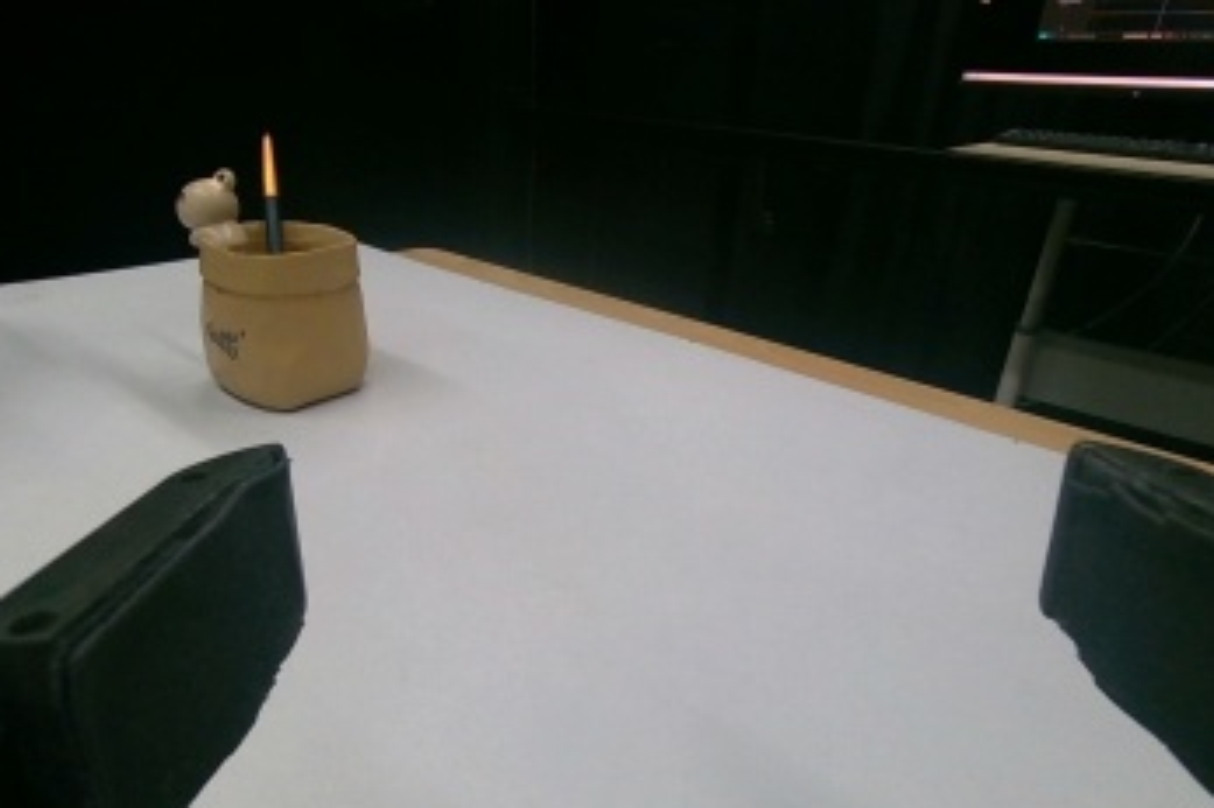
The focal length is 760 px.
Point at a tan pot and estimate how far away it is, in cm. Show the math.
Pixel: (285, 334)
Edge pixels: (205, 322), (362, 308)
Size in the image = √((362 − 205)² + (322 − 308)²) = 158 px
Actual size ≈ 7.3 cm
Distance = focal length × actual size ÷ size in the image = 760 × 7.3 ÷ 158 = 35.1 cm
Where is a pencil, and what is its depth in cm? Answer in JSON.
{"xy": [274, 236], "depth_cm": 38.1}
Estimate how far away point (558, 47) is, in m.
1.47
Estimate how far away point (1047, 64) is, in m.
1.44
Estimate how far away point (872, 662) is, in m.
0.23
